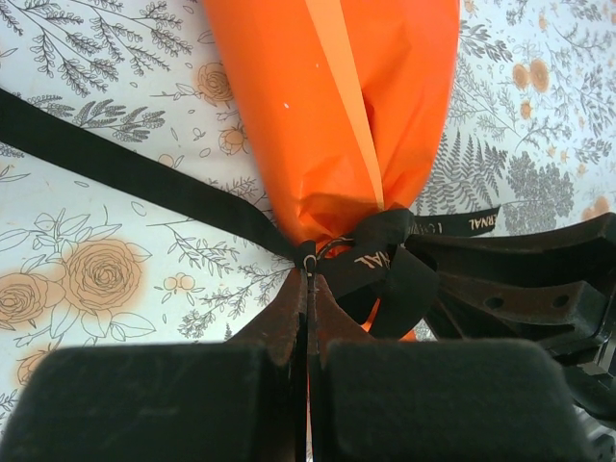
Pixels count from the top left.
* **camera range to the paper at pixel x=327, y=106 (centimeters):** 21
* **the ribbon at pixel x=135, y=167 vs the spot at x=308, y=22 closest:** spot at x=308, y=22
* **the paper at pixel x=327, y=106–the spot at x=308, y=22 distance (centimeters):** 4
* **depth of the spot at x=315, y=174 (centimeters):** 22
* **distance between the spot at x=390, y=295 and the ribbon at pixel x=135, y=167 (centimeters):** 17
